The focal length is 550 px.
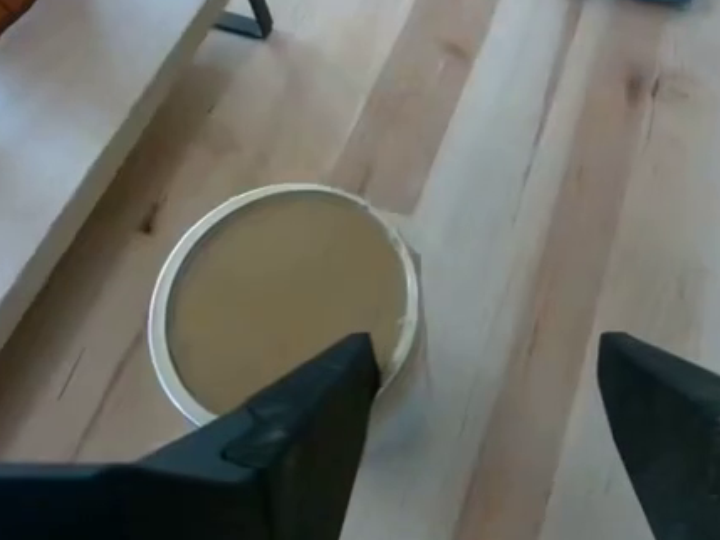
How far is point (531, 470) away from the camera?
19.9cm

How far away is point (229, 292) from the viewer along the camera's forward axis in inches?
5.06

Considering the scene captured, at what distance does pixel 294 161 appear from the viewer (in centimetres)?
25.7

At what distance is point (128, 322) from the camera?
241mm

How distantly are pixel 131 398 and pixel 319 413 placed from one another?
0.178 m

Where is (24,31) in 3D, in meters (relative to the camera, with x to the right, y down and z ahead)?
(-0.138, -0.099, 0.242)

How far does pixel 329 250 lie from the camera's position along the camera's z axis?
129 millimetres

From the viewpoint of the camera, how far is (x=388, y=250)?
127 millimetres

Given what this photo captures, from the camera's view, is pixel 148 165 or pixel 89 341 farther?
pixel 148 165

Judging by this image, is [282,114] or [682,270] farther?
[282,114]

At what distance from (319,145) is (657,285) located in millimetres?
163

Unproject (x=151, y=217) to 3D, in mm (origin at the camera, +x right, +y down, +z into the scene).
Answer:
(-92, -24, 257)

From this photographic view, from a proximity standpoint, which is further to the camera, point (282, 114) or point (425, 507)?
point (282, 114)

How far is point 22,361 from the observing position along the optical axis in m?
0.242

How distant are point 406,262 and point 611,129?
0.559 ft

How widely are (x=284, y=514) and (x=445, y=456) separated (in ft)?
0.496

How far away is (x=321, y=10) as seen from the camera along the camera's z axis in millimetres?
287

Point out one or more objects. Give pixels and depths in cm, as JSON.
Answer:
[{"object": "tan-lidded jar", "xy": [287, 301], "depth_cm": 12.7}]
